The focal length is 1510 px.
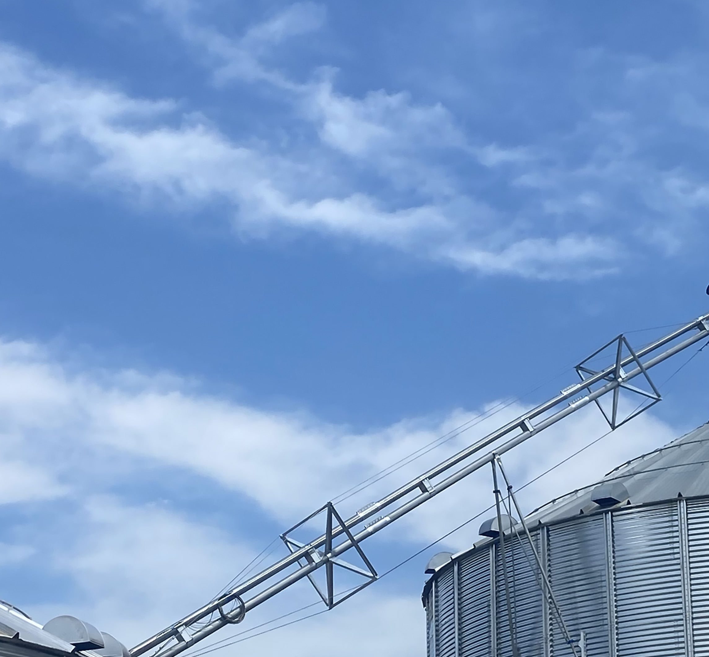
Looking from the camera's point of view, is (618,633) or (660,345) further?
(660,345)

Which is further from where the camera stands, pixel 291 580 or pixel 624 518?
pixel 291 580

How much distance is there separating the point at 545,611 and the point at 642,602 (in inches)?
112

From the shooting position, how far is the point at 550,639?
39.0m

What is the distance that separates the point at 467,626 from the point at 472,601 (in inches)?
28.5

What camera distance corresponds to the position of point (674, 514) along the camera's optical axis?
38.3 m

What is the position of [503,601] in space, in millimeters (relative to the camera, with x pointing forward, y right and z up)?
(40880, 4040, -7428)

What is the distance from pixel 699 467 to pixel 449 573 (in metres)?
7.86

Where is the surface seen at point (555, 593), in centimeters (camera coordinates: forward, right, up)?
(3950, 527, -696)

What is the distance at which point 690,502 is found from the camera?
126 feet

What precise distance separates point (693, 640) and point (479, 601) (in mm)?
7072

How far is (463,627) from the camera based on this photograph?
4215 cm

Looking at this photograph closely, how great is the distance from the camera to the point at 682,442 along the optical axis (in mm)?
44115

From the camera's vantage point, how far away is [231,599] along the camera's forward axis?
4592cm

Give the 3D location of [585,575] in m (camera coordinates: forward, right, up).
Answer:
(39.01, 6.01, -6.43)

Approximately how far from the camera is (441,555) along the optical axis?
44.0m

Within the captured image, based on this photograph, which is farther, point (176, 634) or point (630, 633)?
point (176, 634)

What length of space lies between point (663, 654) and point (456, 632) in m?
7.35

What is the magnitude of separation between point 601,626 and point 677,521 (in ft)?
10.8

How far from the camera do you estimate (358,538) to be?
46736mm

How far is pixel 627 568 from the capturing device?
3835cm
